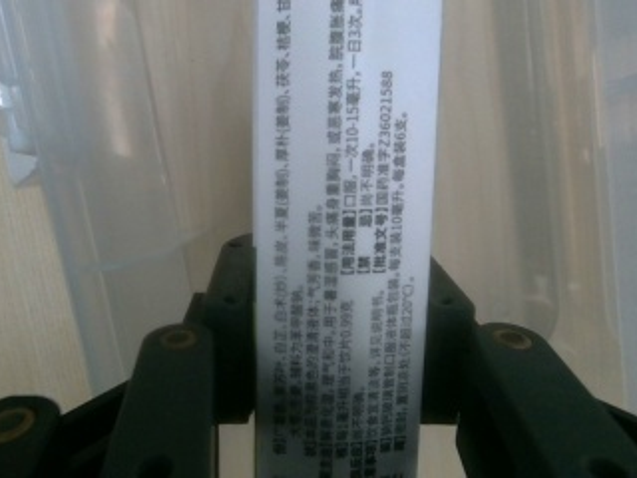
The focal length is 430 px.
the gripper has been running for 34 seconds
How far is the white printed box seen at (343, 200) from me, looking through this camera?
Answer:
6.9 centimetres.
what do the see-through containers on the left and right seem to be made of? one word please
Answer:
plastic
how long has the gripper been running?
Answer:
34 seconds
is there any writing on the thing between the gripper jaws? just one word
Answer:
yes
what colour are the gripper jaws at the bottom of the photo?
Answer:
the gripper jaws are black.
